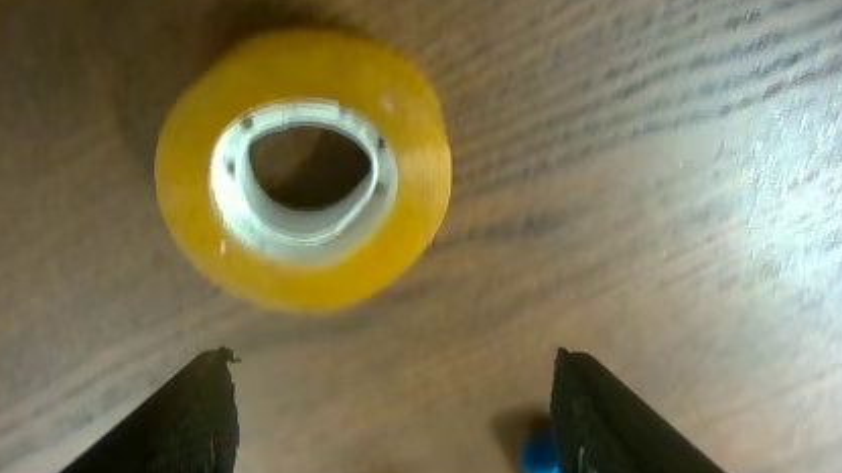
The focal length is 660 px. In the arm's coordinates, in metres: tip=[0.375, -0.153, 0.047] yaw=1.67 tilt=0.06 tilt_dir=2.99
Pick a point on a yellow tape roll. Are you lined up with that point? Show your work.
Yellow tape roll: at (297, 258)
Going straight down, the gripper lands at: (395, 249)
Error right in the picture: about -0.019 m
Error up in the picture: about -0.003 m
Picture right, in the arm's axes = (cos(yaw), sin(yaw)) = (cos(1.67), sin(1.67)) = (-0.099, 0.995)
Picture up, in the arm's axes = (-sin(yaw), cos(yaw)) = (-0.995, -0.099)
Move = error right * picture right + error up * picture up = -0.019 * (-0.099, 0.995) + (-0.003) * (-0.995, -0.099) = (0.005, -0.019) m
Goal = tip + move = (0.375, -0.153) + (0.005, -0.019) = (0.380, -0.172) m
Length of the move = sqrt(0.005^2 + (-0.019)^2) = 0.01965 m
Lined up (within 0.02 m)? 0.01965 < 0.02, so yes
